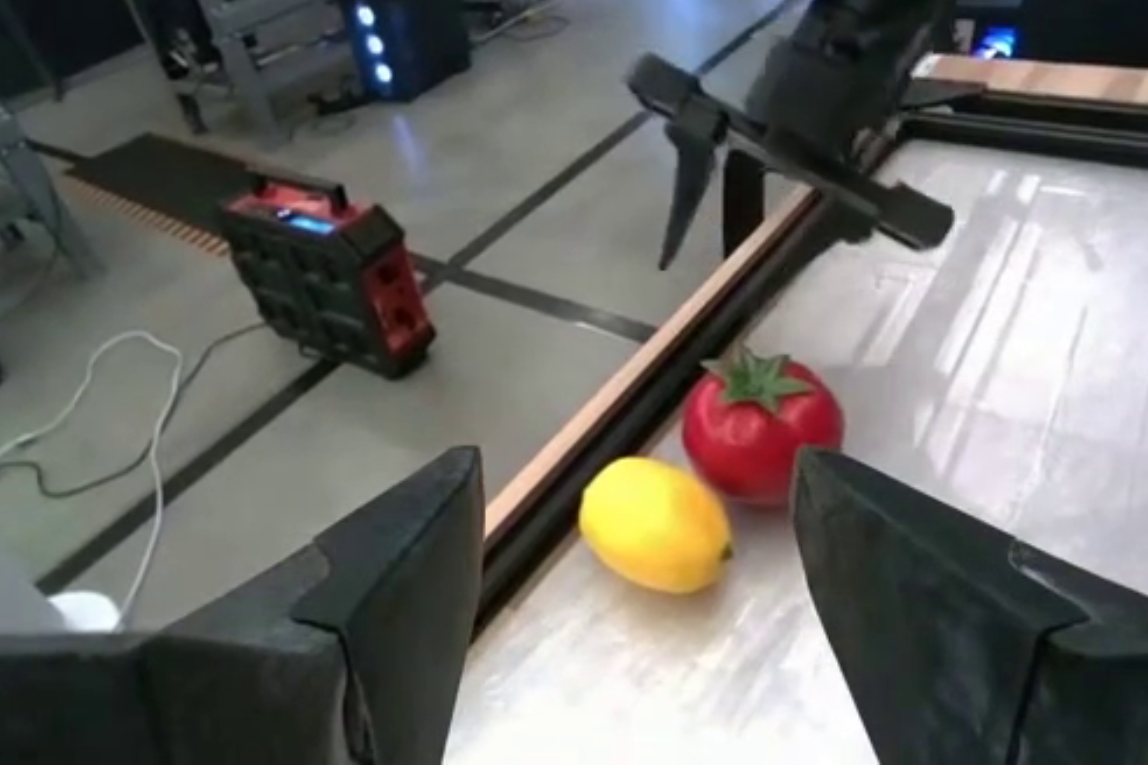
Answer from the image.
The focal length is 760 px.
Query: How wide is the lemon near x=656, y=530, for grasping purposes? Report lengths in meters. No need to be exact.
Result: about 0.06m
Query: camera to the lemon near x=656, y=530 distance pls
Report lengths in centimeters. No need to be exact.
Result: about 30cm
